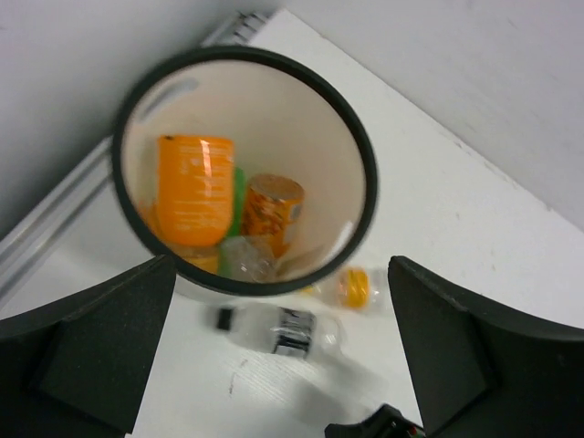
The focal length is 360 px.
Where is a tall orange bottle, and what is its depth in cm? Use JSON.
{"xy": [192, 187], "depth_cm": 27.4}
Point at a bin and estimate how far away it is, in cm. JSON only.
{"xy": [365, 155], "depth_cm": 29.1}
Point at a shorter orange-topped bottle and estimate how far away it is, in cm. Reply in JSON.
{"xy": [355, 287], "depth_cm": 51.4}
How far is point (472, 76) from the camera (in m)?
0.586
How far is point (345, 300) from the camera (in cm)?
50.3
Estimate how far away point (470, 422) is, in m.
0.082
